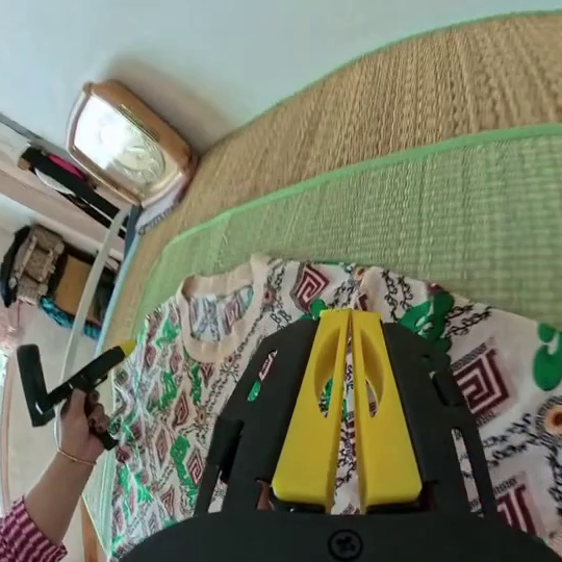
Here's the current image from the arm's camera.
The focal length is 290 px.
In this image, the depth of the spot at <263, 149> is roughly 54.4 centimetres.
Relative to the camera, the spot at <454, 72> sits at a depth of 28.2 centimetres.
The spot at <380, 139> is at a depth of 32.2 centimetres.
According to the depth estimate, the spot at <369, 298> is 23.6 centimetres from the camera.
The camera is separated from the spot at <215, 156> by 75.5 centimetres.
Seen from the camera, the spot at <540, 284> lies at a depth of 14.6 centimetres.
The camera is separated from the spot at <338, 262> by 28.8 centimetres.
